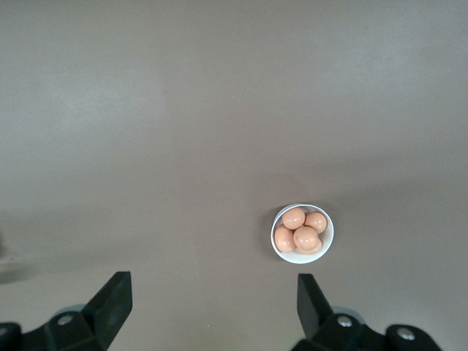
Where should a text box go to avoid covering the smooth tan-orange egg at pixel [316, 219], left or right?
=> Left.
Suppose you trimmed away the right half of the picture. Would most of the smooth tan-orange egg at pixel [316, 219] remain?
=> No.
